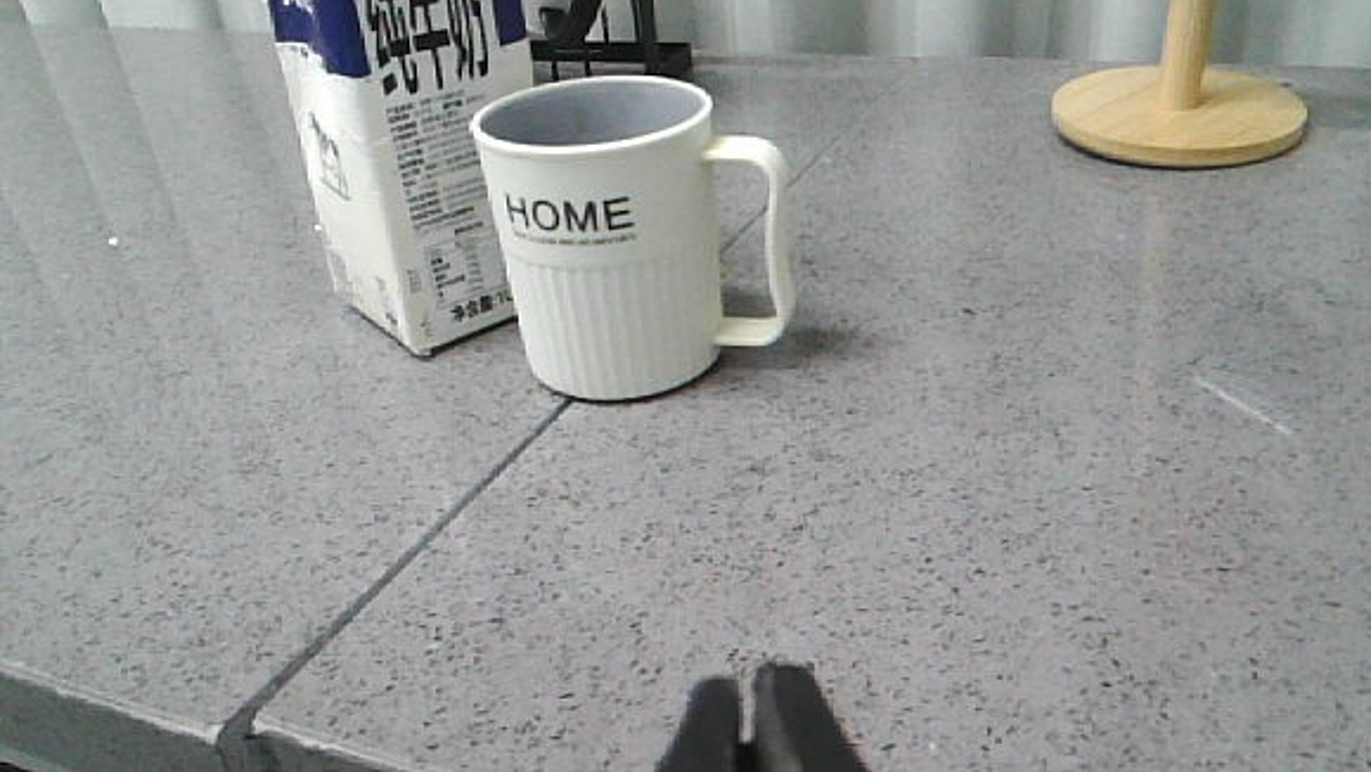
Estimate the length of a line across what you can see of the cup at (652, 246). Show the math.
Physical size ≈ 11.4 cm
Opposite edges: (611, 76), (685, 382)
Apparent size = √((685 − 611)² + (382 − 76)²) = 315 px
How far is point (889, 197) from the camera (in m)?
0.572
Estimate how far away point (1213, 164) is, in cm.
57.1
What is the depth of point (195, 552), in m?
0.369
